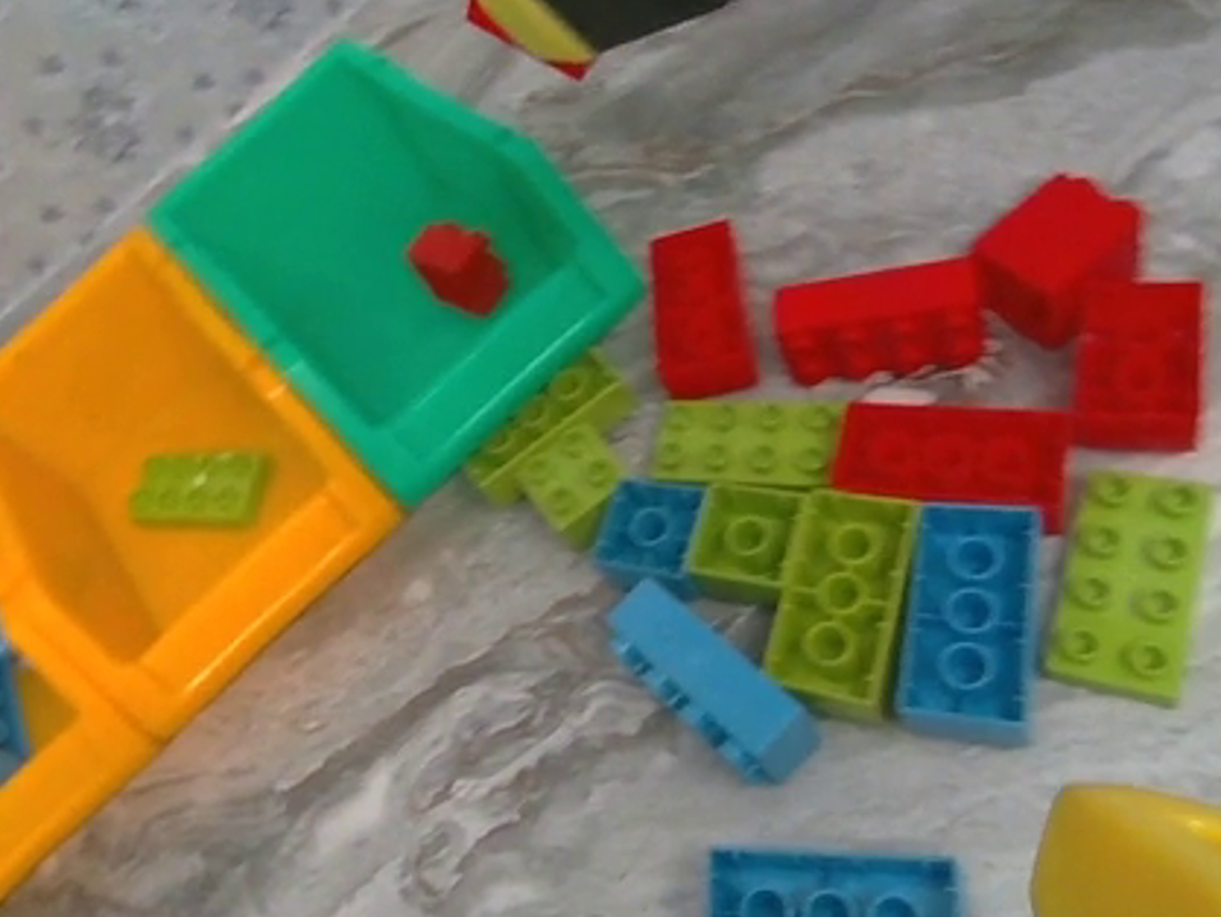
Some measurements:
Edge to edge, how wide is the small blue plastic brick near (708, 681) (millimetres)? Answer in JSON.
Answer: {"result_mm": 25}
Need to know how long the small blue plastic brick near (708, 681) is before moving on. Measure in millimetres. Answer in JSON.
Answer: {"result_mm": 68}
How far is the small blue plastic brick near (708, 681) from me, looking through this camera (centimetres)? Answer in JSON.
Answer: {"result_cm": 32.8}
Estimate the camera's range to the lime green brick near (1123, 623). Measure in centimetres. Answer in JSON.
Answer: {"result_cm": 30.9}
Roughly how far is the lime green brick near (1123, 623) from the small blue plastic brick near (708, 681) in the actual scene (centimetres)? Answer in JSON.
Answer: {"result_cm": 11.2}
